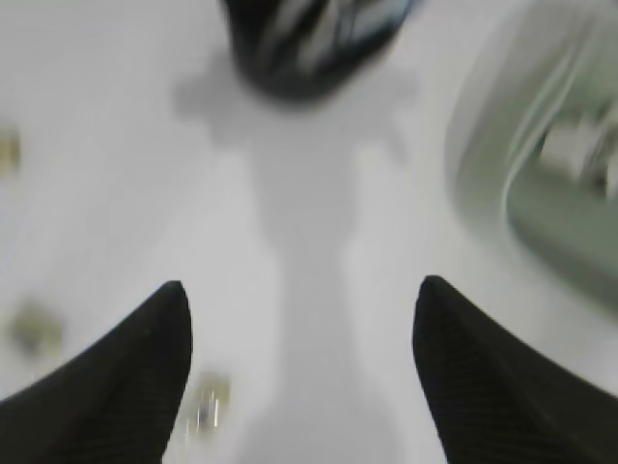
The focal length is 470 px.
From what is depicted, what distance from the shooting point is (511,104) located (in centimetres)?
31.5

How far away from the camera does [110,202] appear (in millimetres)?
283

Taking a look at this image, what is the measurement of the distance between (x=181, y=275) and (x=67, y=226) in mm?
71

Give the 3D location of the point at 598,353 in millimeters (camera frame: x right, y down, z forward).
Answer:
(196, 95, 327)

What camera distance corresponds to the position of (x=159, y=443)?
9.7 cm

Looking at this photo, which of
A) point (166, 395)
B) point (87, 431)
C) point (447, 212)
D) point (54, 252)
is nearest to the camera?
point (87, 431)

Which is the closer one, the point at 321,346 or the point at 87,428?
the point at 87,428

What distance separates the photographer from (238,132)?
290mm

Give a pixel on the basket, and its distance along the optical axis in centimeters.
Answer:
(550, 183), 31.4 centimeters

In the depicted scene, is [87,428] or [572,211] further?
[572,211]

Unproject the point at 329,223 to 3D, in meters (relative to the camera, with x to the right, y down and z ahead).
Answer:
(0.012, 0.006, 0.299)

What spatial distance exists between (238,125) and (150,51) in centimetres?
6.7

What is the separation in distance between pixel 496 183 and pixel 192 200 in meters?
0.196

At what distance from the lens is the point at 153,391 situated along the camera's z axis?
0.304ft

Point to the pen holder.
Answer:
(309, 43)

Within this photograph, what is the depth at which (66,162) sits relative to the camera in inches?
11.01

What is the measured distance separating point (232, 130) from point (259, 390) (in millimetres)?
163

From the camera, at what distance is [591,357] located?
32.6 centimetres

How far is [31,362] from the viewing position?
0.282m

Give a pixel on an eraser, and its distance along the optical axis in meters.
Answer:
(206, 400), 0.297 meters
